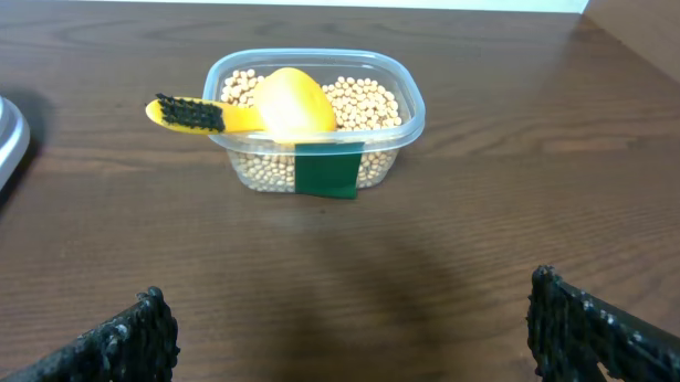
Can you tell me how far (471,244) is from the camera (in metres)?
0.274

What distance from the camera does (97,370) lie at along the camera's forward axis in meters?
0.068

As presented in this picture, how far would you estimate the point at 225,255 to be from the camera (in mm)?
249

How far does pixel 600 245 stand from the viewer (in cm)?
28.4

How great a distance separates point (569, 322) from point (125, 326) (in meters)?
0.098

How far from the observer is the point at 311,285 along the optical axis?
0.240 meters

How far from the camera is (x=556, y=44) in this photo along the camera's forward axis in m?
0.534

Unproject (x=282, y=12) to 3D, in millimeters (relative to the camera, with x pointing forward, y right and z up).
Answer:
(524, -84, 263)

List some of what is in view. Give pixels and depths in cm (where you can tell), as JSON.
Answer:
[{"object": "yellow scoop", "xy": [288, 102], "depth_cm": 23.7}, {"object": "clear tub", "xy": [388, 159]}]

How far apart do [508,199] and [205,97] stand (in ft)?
0.841

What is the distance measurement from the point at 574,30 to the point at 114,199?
69.0 cm

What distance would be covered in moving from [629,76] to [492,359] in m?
0.480

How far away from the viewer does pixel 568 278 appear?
0.260 m

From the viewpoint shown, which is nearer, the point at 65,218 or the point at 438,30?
the point at 65,218

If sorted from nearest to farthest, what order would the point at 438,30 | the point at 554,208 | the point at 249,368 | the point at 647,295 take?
the point at 249,368
the point at 647,295
the point at 554,208
the point at 438,30

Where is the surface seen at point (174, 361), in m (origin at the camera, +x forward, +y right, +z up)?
(0.096, -0.045, -0.046)

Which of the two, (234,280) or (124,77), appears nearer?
(234,280)

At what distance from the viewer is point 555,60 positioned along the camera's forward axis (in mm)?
499
